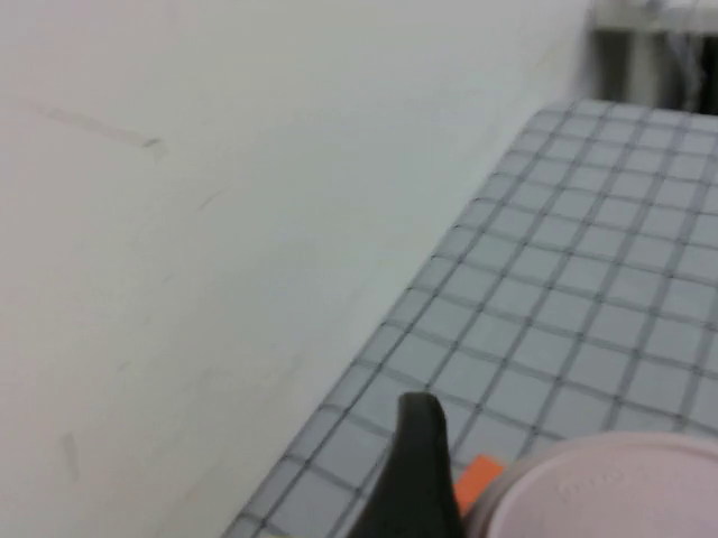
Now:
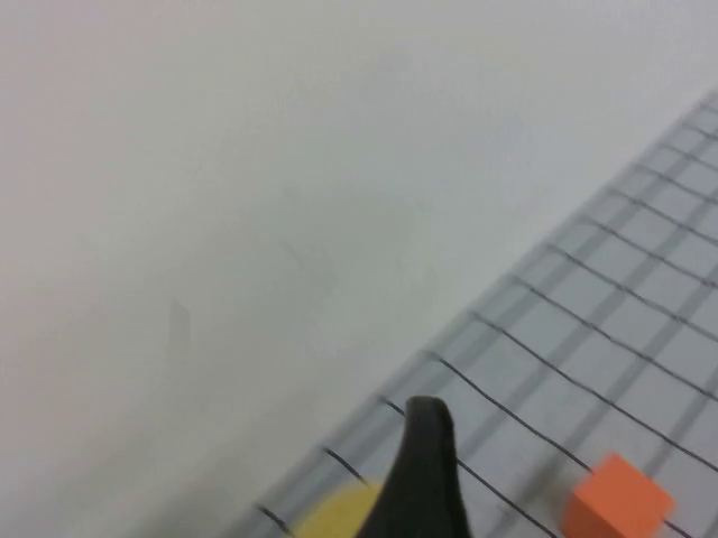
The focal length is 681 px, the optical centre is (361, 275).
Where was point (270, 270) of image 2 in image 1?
[142, 383]
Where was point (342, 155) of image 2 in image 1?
[181, 271]
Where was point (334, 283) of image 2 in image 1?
[210, 373]
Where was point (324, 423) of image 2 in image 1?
[241, 494]
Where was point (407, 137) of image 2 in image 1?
[239, 238]
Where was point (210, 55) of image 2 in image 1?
[29, 238]
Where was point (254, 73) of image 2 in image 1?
[74, 238]
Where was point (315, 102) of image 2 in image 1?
[140, 240]
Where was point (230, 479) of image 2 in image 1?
out of view
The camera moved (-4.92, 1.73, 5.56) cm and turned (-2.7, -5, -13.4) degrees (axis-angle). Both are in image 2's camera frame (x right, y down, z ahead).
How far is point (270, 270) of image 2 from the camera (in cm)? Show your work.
Match in image 1: (142, 383)
Lens distortion: small
With the camera's turn undone = (142, 383) rotated by (2.7, 5, 13.4) degrees = (192, 303)
Disparity in x = 192 − 270 = -78 px
Pixels from centre = 192 − 361 = -169 px
Depth = (focal length × move right − pixels from centre × move ahead) ÷ disparity = (681 × (-4.92) − (-169) × 5.56) ÷ (-78) = (-3350.52 − (-939.64)) ÷ (-78) = -2410.88 ÷ (-78) = 30.9 cm
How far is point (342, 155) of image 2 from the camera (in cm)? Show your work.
Match in image 1: (181, 271)
Lens distortion: small
With the camera's turn undone = (181, 271) rotated by (2.7, 5, 13.4) degrees = (252, 205)
Disparity in x = 252 − 342 = -90 px
Pixels from centre = 252 − 361 = -109 px
Depth = (focal length × move right − pixels from centre × move ahead) ÷ disparity = (681 × (-4.92) − (-109) × 5.56) ÷ (-90) = (-3350.52 − (-606.04)) ÷ (-90) = -2744.48 ÷ (-90) = 30.5 cm
